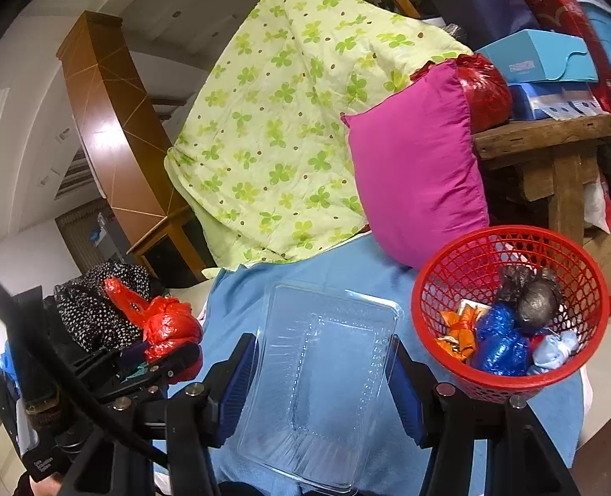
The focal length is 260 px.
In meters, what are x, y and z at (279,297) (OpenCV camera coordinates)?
(-0.012, 0.023, 0.123)

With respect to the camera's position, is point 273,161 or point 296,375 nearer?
point 296,375

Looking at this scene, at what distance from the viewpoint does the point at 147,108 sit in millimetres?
1248

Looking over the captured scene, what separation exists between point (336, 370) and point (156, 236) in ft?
4.507

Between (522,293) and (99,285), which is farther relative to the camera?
(99,285)

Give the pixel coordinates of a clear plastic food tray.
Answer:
(316,377)

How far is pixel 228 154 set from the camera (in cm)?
120.3

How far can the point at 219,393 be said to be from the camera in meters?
0.076

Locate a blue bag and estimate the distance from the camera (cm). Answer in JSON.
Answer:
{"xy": [500, 343], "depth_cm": 18.2}

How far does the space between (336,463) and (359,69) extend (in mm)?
841

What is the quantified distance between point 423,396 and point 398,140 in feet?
1.306

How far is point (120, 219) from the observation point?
48.99 inches

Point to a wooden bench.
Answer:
[568, 135]

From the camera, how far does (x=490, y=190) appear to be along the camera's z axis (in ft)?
2.669

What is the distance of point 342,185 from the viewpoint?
1.067 m

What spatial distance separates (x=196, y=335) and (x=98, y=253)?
15.996 feet

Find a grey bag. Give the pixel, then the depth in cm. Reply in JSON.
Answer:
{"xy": [538, 301], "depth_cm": 18.4}

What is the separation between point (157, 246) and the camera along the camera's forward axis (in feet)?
4.127

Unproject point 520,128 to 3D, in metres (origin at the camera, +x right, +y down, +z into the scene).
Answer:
(0.356, -0.214, 0.295)

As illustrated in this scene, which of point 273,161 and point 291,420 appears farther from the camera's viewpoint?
point 273,161

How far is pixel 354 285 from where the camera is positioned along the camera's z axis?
616 mm

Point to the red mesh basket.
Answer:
(508, 377)
